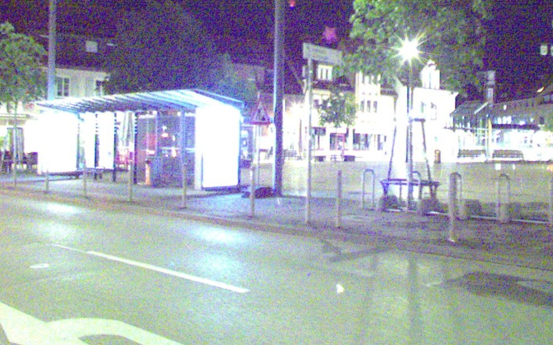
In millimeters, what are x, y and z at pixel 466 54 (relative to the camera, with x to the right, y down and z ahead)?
(3716, -2235, 11228)

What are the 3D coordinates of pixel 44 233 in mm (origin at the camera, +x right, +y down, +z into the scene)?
(-3602, 922, 9323)

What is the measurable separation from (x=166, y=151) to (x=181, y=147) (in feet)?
2.16

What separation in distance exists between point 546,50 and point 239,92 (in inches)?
595

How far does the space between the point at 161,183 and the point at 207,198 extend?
3561mm

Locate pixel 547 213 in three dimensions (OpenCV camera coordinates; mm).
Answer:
(5093, 752, 10889)

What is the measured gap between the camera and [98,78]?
1651 inches

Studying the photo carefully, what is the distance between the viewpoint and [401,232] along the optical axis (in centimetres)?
916

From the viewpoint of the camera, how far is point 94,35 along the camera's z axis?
42547 millimetres

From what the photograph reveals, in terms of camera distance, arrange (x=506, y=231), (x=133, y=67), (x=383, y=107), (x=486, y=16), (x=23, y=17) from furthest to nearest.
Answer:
(x=383, y=107)
(x=23, y=17)
(x=133, y=67)
(x=486, y=16)
(x=506, y=231)

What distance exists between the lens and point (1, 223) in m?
10.6

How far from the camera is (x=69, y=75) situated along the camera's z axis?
4073 cm

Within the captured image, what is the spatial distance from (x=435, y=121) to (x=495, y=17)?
2082 inches

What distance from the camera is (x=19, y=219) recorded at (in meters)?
11.2

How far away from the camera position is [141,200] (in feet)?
46.1

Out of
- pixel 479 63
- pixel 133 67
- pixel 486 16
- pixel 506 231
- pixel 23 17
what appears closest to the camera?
pixel 506 231

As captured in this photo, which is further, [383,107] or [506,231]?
[383,107]

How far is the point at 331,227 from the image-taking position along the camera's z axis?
376 inches

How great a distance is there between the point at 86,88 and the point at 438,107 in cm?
3853

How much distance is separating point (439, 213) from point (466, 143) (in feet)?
123

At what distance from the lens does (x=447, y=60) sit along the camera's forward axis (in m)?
11.7

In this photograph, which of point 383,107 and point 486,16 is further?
point 383,107

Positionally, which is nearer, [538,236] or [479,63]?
[538,236]
